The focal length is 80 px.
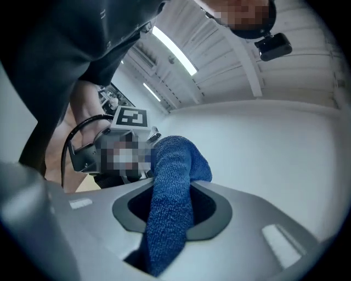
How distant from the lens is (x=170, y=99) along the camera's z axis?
142.67 inches

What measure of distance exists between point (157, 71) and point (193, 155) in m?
3.918

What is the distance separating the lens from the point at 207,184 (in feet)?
0.258

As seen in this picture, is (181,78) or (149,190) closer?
(149,190)

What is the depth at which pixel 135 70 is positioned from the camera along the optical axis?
3071 millimetres

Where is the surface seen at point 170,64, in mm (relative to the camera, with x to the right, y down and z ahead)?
(-104, -2056, 1822)

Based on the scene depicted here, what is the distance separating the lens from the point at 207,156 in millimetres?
1141

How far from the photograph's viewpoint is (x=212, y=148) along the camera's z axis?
1.165 meters

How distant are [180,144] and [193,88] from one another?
2728mm

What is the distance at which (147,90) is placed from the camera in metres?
3.700

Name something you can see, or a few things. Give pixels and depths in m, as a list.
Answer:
- blue terry cloth (173,175): 0.081 m

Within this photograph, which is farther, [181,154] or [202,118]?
[202,118]

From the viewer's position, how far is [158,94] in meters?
3.982

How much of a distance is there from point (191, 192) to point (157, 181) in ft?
0.124

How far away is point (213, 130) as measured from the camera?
1387 millimetres

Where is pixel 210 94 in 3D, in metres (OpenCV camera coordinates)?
(1.049, -1.285, 2.113)

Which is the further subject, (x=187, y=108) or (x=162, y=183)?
(x=187, y=108)

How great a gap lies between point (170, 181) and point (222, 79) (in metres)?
2.204
